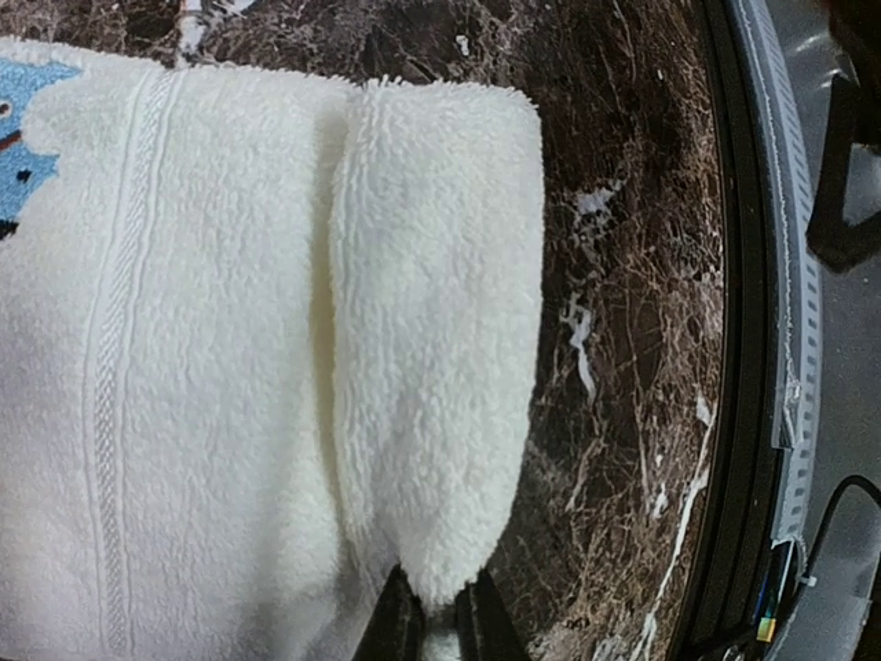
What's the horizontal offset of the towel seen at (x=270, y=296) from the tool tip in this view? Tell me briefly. Roughly 1.2 inches left for the towel.
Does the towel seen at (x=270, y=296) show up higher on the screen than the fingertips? Yes.
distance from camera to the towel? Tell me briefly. Depth: 3.2 inches.
